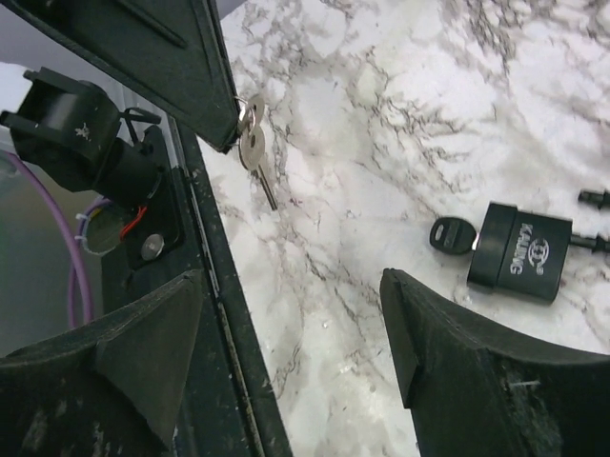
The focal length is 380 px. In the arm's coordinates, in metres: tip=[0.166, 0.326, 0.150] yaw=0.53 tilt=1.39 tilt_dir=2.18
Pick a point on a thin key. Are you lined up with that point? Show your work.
Thin key: pixel (452, 233)
Spot straight below the gripper: (380, 345)
Offset right in the picture ~ 0.061 m
Offset up in the picture ~ 0.063 m
Picture right, in the arm's axes = (cos(yaw), sin(yaw)) = (cos(0.53), sin(0.53)) = (0.863, 0.506)
Picture up, in the arm's axes = (-sin(yaw), cos(yaw)) = (-0.506, 0.863)
Move = offset right * picture right + offset up * picture up = 0.061 * (0.863, 0.506) + 0.063 * (-0.506, 0.863) = (0.021, 0.085) m
Target = tip + move = (0.166, 0.326) + (0.021, 0.085) = (0.187, 0.411) m
Distance to move = sqrt(0.021**2 + 0.085**2) = 0.088 m
Lined up (within 0.02 m)? 0.088 >= 0.02, so no
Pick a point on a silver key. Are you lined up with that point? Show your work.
Silver key: pixel (253, 138)
Spot straight below the gripper: (380, 345)
Offset right in the picture ~ -0.001 m
Offset up in the picture ~ 0.047 m
Picture right, in the arm's axes = (cos(yaw), sin(yaw)) = (cos(0.53), sin(0.53)) = (0.863, 0.506)
Picture up, in the arm's axes = (-sin(yaw), cos(yaw)) = (-0.506, 0.863)
Move = offset right * picture right + offset up * picture up = -0.001 * (0.863, 0.506) + 0.047 * (-0.506, 0.863) = (-0.025, 0.040) m
Target = tip + move = (0.166, 0.326) + (-0.025, 0.040) = (0.141, 0.366) m
Distance to move = sqrt((-0.025)**2 + 0.040**2) = 0.047 m
Lined up (within 0.02 m)? 0.047 >= 0.02, so no
